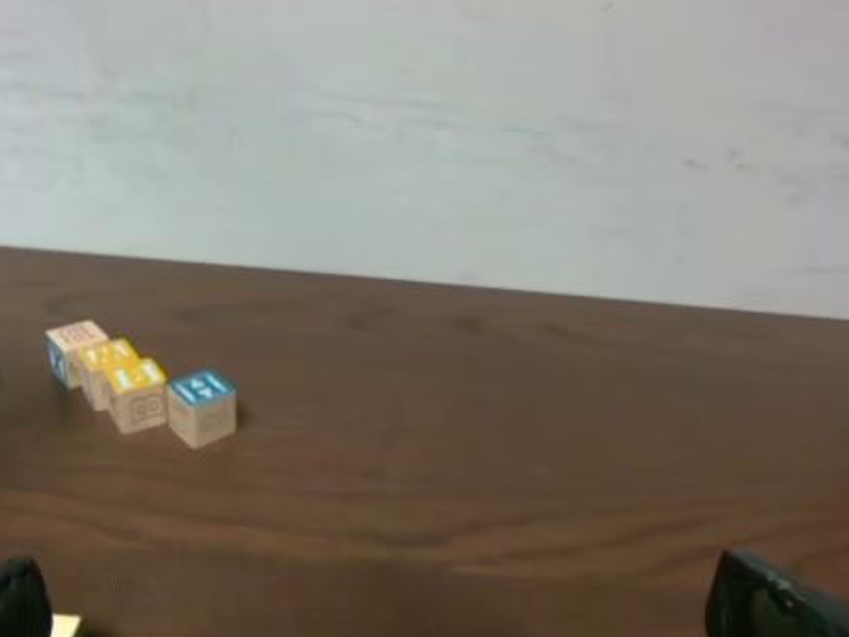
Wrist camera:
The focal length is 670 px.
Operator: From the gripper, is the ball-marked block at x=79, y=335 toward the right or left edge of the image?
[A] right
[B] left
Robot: [B] left
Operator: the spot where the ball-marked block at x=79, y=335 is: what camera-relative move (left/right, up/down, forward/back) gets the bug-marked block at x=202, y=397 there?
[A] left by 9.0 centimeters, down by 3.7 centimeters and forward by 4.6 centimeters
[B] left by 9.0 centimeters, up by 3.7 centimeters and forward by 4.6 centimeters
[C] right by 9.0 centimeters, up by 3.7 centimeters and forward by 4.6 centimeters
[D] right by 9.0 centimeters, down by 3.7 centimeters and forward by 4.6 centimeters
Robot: [B] left by 9.0 centimeters, up by 3.7 centimeters and forward by 4.6 centimeters
